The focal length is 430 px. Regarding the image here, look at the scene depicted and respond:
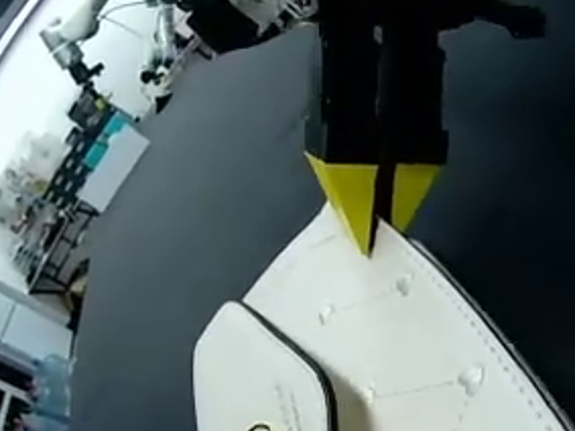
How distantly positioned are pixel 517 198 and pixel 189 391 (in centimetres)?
27.5

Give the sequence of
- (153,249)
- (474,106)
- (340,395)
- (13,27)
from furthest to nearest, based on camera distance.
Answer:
(13,27)
(153,249)
(474,106)
(340,395)

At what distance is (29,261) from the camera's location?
15.592 feet

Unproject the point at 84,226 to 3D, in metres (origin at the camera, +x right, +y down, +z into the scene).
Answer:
(-2.467, 0.057, 4.869)

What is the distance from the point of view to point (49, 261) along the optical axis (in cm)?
471.1

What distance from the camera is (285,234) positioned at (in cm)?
34.5

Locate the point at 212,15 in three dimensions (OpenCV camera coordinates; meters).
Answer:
(-0.736, -2.168, 4.200)

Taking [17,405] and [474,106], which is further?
[17,405]

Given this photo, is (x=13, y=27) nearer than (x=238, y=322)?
No

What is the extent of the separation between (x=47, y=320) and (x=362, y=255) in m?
5.256

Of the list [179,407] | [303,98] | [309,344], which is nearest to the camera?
[309,344]

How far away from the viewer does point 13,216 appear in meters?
4.799

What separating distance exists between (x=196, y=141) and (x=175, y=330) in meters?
0.506

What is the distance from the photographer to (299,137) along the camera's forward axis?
437 millimetres

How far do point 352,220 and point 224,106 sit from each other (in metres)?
0.678

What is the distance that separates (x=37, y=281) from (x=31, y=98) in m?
2.407

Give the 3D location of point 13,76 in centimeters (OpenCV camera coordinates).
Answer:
(-348.3, -204.3, 465.3)

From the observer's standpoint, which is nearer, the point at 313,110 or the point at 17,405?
the point at 313,110

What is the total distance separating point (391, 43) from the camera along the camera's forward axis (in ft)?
0.479

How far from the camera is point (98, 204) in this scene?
1.497 metres

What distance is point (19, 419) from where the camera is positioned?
285.7 cm

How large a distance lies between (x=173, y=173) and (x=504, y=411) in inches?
31.09

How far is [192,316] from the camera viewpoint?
39.2cm
